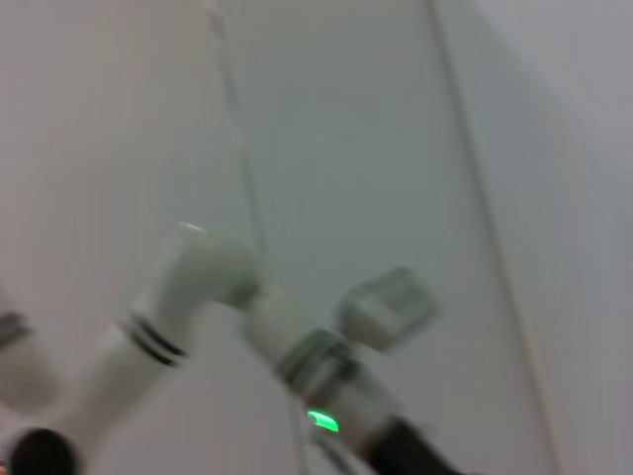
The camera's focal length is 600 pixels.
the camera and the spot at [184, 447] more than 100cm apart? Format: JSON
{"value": false}
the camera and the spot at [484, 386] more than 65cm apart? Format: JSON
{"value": true}
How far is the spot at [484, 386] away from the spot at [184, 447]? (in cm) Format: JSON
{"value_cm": 40.1}
